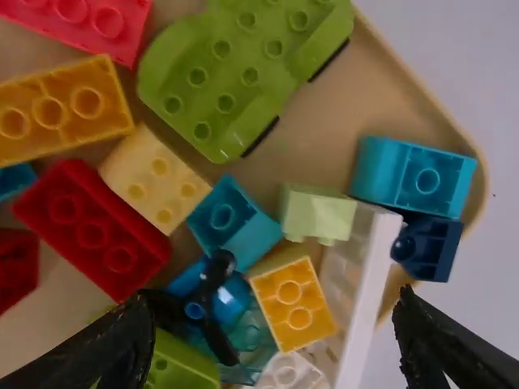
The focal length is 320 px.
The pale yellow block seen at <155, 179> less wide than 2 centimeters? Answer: no
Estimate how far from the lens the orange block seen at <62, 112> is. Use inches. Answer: 5.4 inches
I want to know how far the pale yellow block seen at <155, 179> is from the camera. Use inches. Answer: 5.8 inches
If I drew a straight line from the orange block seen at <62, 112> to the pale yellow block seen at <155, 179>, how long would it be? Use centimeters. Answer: 4.9 centimeters
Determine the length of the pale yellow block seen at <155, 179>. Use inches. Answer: 1.8 inches
